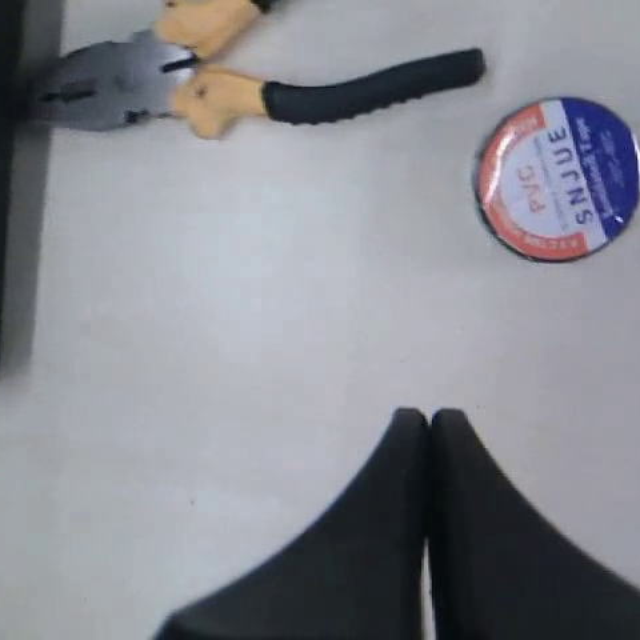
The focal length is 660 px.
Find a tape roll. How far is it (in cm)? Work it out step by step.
Position in the image: (559, 179)
Edge pixels: (558, 98), (558, 260)
Apparent size = 260 − 98 = 162 px
Actual size ≈ 5.0 cm
Depth = focal length × actual size ÷ apparent size = 660 × 5.0 ÷ 162 = 20.4 cm
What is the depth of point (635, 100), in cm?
21.8
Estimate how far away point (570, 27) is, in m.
0.21
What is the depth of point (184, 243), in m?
0.23
